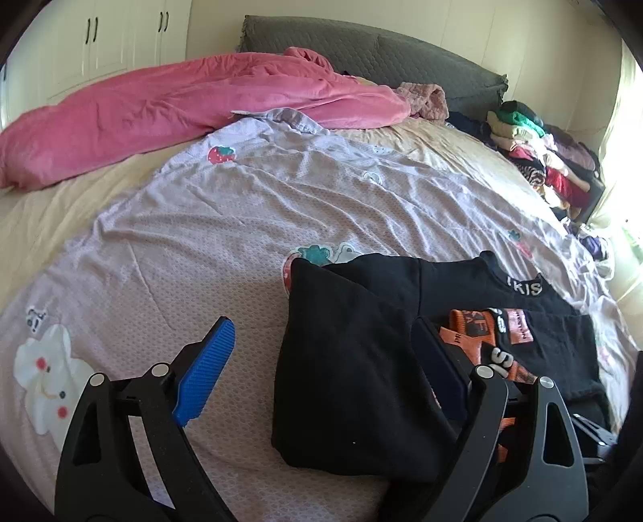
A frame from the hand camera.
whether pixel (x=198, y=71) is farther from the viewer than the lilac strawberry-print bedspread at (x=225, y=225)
Yes.
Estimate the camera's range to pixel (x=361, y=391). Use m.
0.130
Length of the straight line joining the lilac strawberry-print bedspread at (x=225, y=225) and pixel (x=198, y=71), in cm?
88.1
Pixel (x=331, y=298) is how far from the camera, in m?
0.185
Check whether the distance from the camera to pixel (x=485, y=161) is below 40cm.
No.
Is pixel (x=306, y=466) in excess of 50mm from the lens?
Yes.
